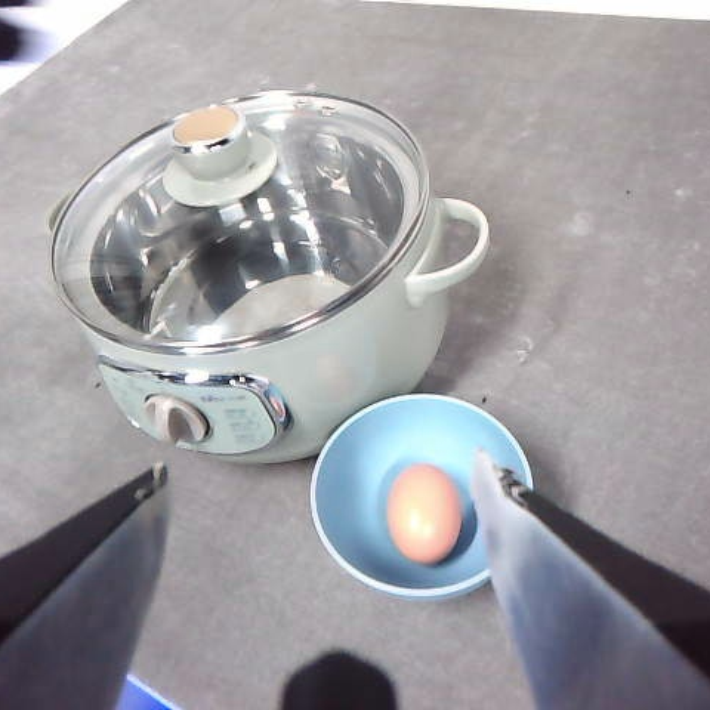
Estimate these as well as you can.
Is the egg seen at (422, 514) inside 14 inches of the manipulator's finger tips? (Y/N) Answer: Y
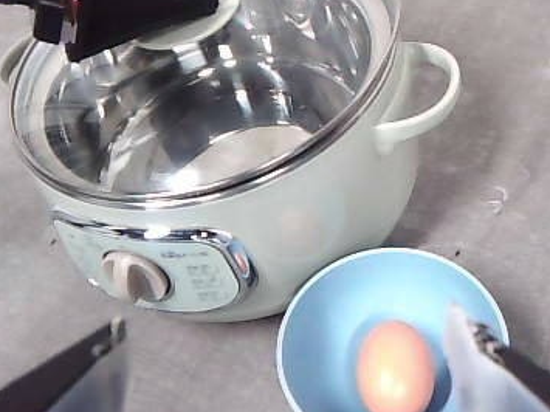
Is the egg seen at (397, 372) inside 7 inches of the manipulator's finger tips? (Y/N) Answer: N
